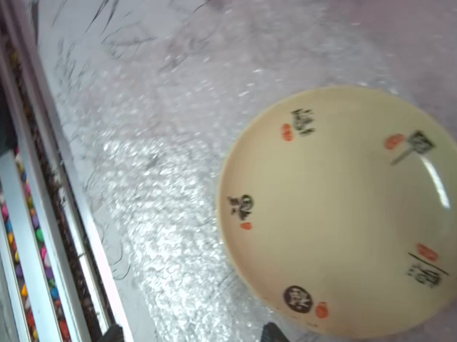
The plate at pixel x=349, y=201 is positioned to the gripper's right.
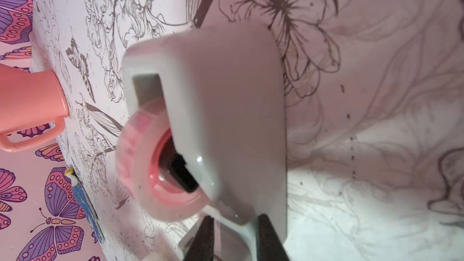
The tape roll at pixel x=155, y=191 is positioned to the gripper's left.
